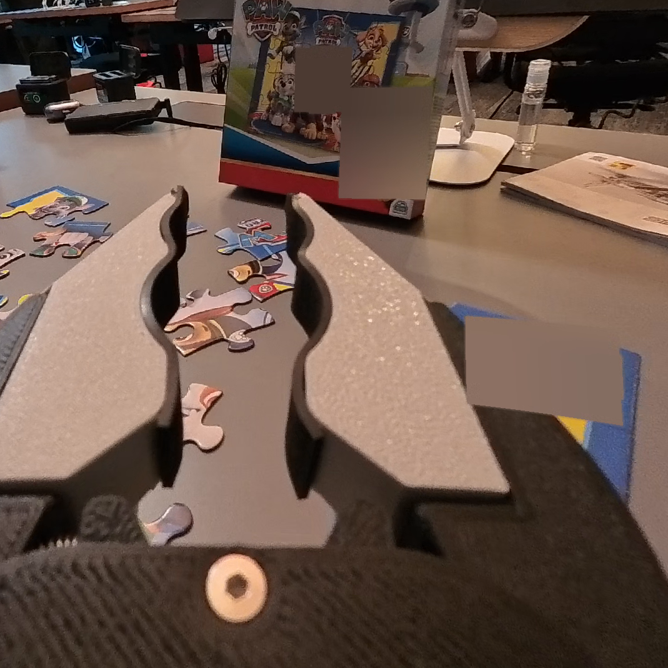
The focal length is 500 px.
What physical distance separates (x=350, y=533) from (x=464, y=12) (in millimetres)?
402

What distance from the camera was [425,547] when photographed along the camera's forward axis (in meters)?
0.072

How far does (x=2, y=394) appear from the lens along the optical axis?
69mm

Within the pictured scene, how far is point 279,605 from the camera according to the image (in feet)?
0.179

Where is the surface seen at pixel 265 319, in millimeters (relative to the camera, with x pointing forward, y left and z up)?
(301, 43, 12)

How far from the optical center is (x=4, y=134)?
24.26 inches

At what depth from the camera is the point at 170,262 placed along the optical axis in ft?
0.325

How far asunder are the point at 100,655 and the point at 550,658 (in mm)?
41

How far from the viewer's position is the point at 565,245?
1.247 feet

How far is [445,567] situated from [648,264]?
1.193 ft

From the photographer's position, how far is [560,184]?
451 mm

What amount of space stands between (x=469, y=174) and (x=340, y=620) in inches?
18.53

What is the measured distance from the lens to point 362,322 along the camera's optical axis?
0.091 meters

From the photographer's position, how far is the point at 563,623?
0.063m

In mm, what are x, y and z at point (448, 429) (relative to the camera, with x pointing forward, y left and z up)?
(78, -15, -12)

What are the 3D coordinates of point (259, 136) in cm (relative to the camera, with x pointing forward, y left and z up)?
(40.9, 6.6, 17.4)
